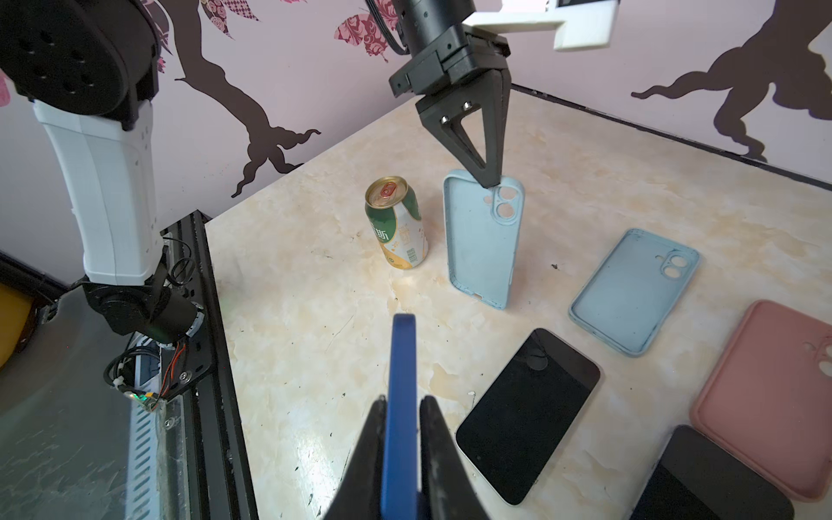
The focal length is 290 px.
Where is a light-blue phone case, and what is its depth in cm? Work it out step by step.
Position in the image: (481, 226)
Endpoints: (445, 234), (517, 244)
Apparent size = sqrt((517 - 445)^2 + (244 - 234)^2) = 73 px
Real size: about 7.8 cm
Depth = focal length * real size / apparent size = 290 * 7.8 / 73 = 31.0 cm
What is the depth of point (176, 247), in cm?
59.2
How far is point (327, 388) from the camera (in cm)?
34.5
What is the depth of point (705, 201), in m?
0.37
